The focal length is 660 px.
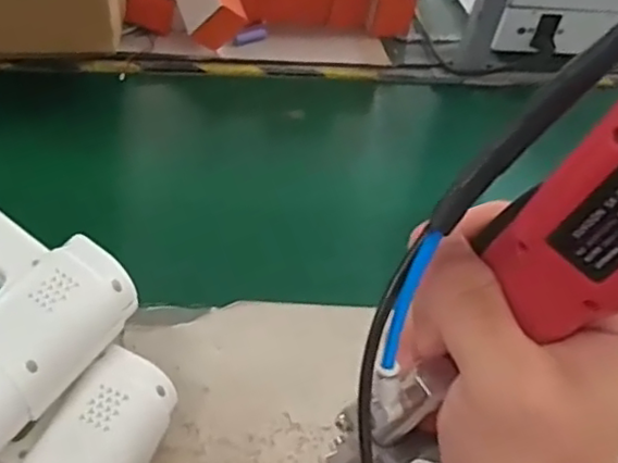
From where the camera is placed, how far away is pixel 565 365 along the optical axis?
21.8 cm

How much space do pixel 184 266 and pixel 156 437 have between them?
1.717ft

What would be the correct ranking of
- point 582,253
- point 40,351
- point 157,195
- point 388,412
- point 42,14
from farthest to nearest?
point 157,195, point 42,14, point 40,351, point 388,412, point 582,253

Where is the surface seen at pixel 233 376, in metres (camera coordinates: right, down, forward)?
(-0.061, 0.114, 0.523)

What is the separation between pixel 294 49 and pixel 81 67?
11.74 inches

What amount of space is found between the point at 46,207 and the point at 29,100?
0.495 ft

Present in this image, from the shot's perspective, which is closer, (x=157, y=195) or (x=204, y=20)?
(x=204, y=20)

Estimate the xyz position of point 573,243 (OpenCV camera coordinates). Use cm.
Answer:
(7.1, 0.3, 19.7)

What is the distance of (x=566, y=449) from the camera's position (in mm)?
219

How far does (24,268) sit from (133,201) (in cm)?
50.3

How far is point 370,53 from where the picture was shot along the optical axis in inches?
37.09

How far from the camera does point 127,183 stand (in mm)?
922

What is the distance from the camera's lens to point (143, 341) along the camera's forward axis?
52.4cm

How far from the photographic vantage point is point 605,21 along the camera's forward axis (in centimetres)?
92.6

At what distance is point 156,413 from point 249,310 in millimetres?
147

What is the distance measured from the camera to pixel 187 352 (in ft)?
1.737

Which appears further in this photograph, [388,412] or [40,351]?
[40,351]

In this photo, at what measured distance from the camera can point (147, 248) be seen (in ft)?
3.074

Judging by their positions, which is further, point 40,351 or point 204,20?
point 204,20

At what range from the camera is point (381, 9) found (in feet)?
3.099

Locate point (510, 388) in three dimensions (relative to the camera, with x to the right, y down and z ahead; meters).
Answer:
(0.058, 0.046, 0.209)

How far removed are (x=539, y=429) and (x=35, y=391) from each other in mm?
291

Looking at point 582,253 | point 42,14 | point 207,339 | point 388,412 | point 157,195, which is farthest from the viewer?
point 157,195
